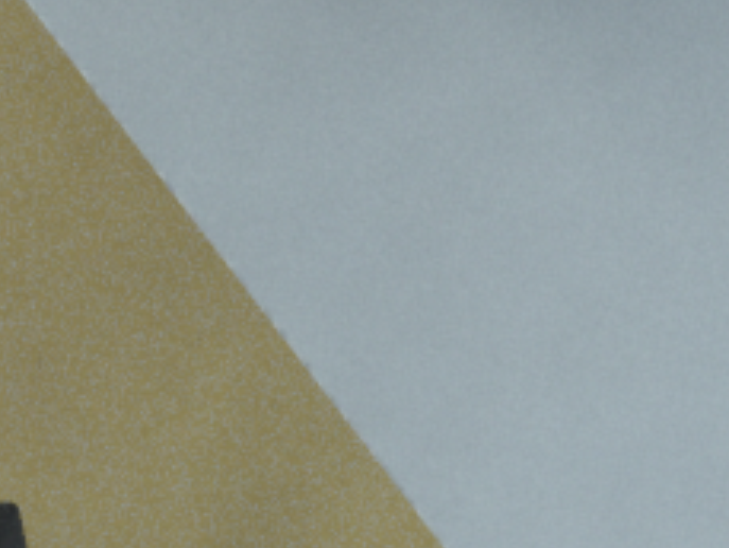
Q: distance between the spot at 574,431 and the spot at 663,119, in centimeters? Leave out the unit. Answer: 13.8
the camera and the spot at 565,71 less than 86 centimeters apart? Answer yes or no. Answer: yes
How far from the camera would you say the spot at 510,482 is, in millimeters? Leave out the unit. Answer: 439
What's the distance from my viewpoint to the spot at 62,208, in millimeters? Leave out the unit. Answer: 1284
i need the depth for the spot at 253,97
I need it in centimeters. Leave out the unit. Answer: 45.2
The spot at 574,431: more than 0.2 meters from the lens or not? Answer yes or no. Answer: yes
